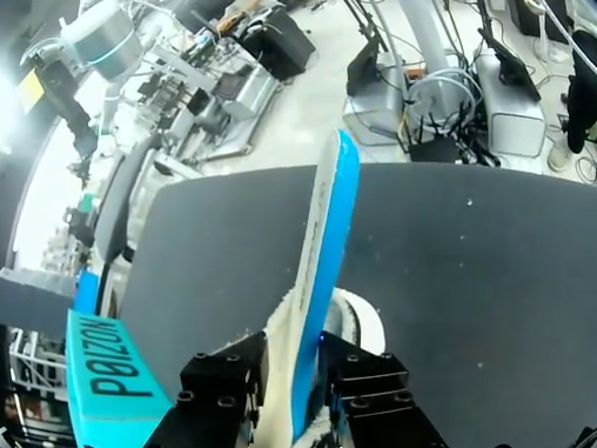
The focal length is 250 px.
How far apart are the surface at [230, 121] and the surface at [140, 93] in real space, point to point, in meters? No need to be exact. 1.84 m
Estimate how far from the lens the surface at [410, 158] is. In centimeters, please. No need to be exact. 88 cm
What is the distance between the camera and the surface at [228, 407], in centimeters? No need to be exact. 6 cm
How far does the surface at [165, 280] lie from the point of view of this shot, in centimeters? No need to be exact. 39 cm
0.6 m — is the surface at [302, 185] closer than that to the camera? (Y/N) Y
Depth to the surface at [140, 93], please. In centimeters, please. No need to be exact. 253 cm
